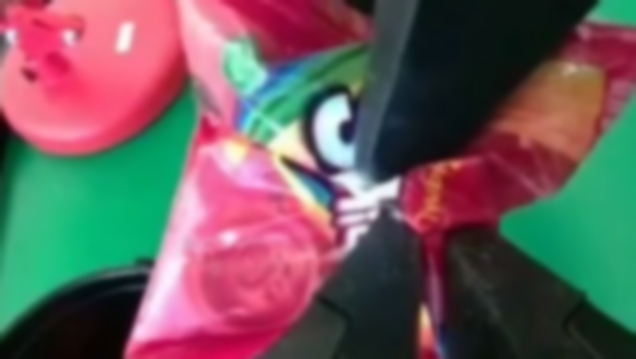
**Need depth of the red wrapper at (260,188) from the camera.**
0.120 metres

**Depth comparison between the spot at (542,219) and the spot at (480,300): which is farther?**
The spot at (542,219)

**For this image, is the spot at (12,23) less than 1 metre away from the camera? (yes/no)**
Yes

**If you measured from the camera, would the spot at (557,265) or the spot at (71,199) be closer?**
The spot at (557,265)

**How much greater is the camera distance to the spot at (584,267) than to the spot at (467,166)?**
0.263 metres

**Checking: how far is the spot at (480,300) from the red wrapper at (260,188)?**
0.052 metres

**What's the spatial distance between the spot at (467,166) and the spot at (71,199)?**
0.428 metres

